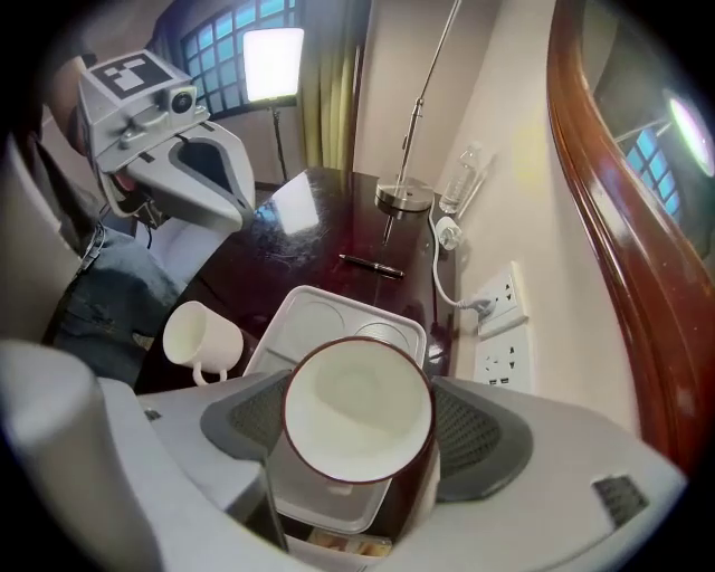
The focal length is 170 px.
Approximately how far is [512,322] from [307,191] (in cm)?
58.6

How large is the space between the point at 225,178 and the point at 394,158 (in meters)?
1.124

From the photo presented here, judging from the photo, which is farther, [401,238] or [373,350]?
[401,238]

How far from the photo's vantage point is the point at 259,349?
21.7 cm

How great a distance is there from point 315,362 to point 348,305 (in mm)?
168

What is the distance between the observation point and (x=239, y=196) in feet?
0.321

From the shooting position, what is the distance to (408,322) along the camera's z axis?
0.250 m

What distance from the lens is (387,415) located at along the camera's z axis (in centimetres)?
9.7

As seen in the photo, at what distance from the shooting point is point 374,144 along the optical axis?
2.783 ft

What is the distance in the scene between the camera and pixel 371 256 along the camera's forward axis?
35.0 centimetres

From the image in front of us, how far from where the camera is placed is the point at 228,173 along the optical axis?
3.69 inches

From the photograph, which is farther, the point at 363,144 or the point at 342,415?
the point at 363,144

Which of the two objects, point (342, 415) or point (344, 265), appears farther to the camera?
point (344, 265)

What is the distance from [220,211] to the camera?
8.7 cm

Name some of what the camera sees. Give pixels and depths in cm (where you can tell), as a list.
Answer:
- brown-rimmed cup (354, 404): 10.0 cm
- white mug (200, 340)
- white tray (334, 308): 26.4 cm
- dark table (301, 240): 36.1 cm

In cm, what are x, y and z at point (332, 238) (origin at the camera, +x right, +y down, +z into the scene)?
(-6.5, -11.7, 37.0)

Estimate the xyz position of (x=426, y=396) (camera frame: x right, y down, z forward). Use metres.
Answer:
(0.042, 0.069, 0.095)

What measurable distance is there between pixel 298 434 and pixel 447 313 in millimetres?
299
